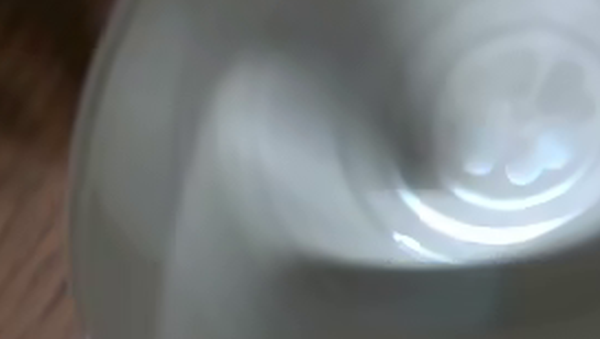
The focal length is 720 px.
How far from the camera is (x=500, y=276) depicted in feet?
0.41

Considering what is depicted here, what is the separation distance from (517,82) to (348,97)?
2.7 centimetres

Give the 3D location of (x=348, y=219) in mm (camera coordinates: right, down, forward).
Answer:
(8, 8, 119)

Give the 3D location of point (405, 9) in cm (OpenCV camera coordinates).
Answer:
(1.6, -2.4, 10.6)

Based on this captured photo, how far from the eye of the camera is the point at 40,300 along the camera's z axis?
0.415 feet

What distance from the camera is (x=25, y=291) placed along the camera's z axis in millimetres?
125

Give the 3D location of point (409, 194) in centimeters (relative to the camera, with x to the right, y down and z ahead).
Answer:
(1.8, 0.4, 12.0)

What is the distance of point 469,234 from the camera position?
0.12 meters

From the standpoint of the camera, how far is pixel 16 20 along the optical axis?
0.344ft

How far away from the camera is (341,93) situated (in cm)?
11.1

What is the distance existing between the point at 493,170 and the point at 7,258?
84 millimetres

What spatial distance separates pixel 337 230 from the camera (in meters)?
0.12

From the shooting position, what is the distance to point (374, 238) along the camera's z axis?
0.12m

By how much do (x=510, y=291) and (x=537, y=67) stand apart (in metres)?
0.04

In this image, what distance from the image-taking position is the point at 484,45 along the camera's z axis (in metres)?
0.11

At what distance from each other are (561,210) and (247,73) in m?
0.06

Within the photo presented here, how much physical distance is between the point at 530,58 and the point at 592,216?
1.27 inches
